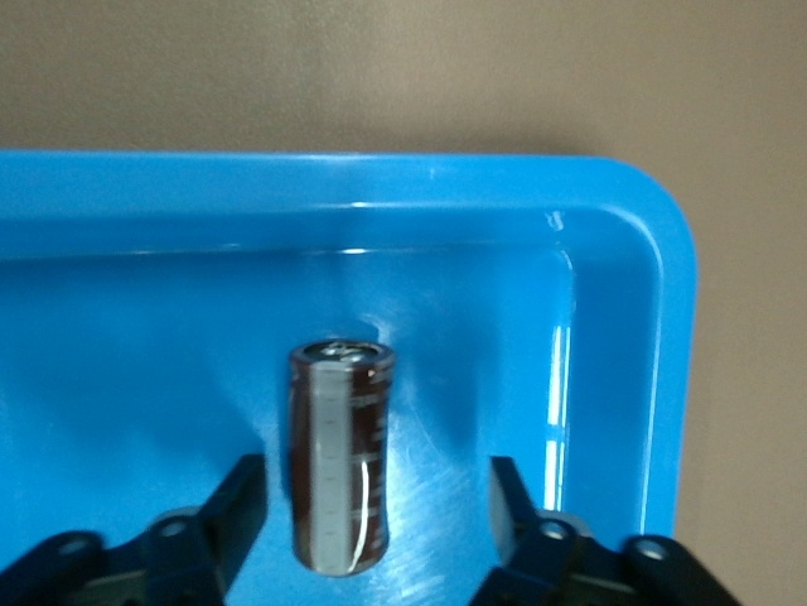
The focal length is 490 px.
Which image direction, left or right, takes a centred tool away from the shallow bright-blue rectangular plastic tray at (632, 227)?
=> Left.
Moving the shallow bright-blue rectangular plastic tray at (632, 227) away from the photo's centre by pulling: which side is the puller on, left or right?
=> Right.
